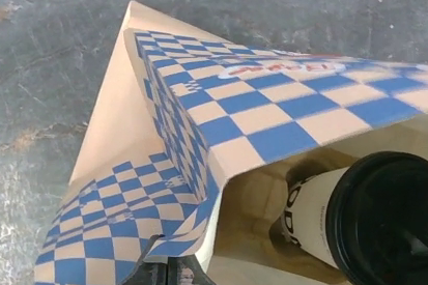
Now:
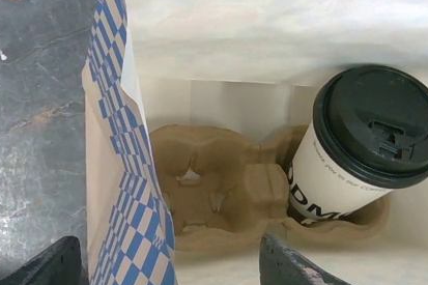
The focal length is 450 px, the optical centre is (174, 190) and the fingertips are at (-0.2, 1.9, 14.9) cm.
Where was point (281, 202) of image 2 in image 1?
[268, 221]
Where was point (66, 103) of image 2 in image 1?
[50, 124]
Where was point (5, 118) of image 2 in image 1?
out of view
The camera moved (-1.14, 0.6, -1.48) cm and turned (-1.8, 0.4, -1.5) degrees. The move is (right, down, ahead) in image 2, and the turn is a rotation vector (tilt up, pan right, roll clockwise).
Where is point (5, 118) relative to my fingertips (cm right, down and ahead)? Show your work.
Match in image 1: out of view, so can't triangulate
Depth ≈ 36.8 cm
Right of the camera = (x − centre x) × depth ÷ focal length = (5 − 174) × 36.8 ÷ 450 = -13.8 cm
Down from the camera = (y − centre y) × depth ÷ focal length = (118 − 190) × 36.8 ÷ 450 = -5.9 cm
From the fingertips = (right, down, depth) − fingertips = (-13.8, -5.9, 36.8) − (-0.2, 1.9, 14.9) = (-13.6, -7.8, 21.9) cm
If I closed now, would that point be between the fingertips? no
